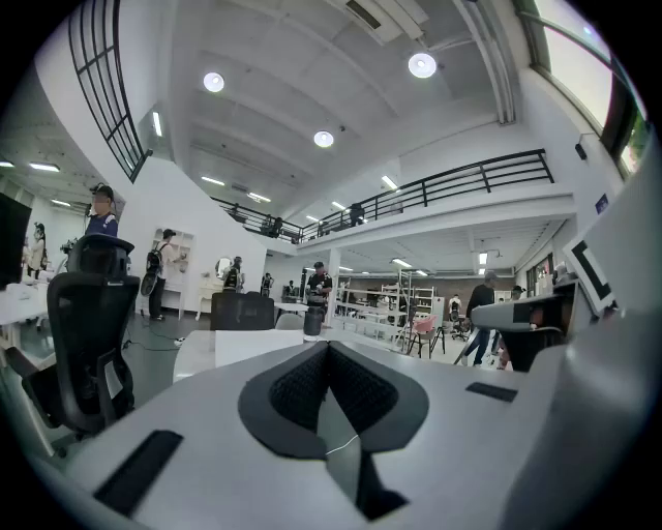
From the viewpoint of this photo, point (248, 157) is 515 centimetres away.
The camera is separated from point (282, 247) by 580 centimetres.
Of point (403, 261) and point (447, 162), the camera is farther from point (403, 261).
